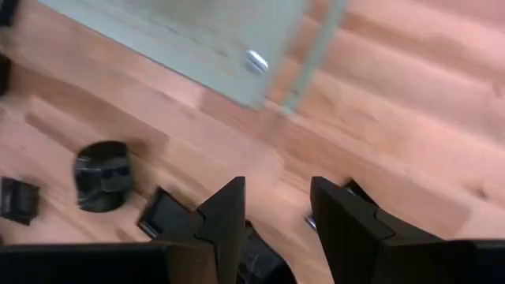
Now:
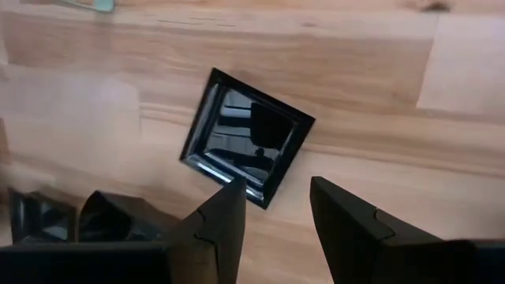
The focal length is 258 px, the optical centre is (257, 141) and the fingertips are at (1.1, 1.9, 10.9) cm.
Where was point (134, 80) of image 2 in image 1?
[287, 156]
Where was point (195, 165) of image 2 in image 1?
[307, 221]
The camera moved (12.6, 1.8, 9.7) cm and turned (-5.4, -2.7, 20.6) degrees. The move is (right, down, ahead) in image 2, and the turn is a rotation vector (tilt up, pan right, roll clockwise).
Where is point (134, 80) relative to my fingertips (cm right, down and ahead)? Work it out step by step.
Match in image 1: (287, 156)
Lens distortion: small
Without the rotation = (287, 156) rotated by (5.4, 2.7, -20.6) degrees = (298, 118)
Shift in x = 298 - 134 = 164 px
Pixels from centre = 298 - 257 = 41 px
Depth = (focal length * move right - pixels from centre * move ahead) / shift = (258 * 12.6 - 41 * 9.7) / 164 = (3250.8 - 397.7) / 164 = 2853.1 / 164 = 17.4 cm
Right of the camera = (x - centre x) * depth / focal length = (134 - 257) * 17.4 / 258 = -8.3 cm
Down from the camera = (y - centre y) * depth / focal length = (80 - 141) * 17.4 / 258 = -4.1 cm
From the fingertips = (right, down, depth) - fingertips = (-8.3, -4.1, 17.4) - (1.1, 1.9, 10.9) = (-9.4, -6.0, 6.5) cm
Would the fingertips close on that exact spot? no
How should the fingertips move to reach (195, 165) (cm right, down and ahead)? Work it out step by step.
Match in image 1: (307, 221)
Lens distortion: small
Without the rotation = (307, 221) rotated by (5.4, 2.7, -20.6) degrees = (339, 172)
Shift in x = 339 - 195 = 144 px
Pixels from centre = 339 - 257 = 82 px
Depth = (focal length * move right - pixels from centre * move ahead) / shift = (258 * 12.6 - 82 * 9.7) / 144 = (3250.8 - 795.4) / 144 = 2455.4 / 144 = 17.1 cm
Right of the camera = (x - centre x) * depth / focal length = (195 - 257) * 17.1 / 258 = -4.1 cm
Down from the camera = (y - centre y) * depth / focal length = (165 - 141) * 17.1 / 258 = 1.6 cm
From the fingertips = (right, down, depth) - fingertips = (-4.1, 1.6, 17.1) - (1.1, 1.9, 10.9) = (-5.2, -0.3, 6.2) cm
Would the fingertips close on that exact spot? no
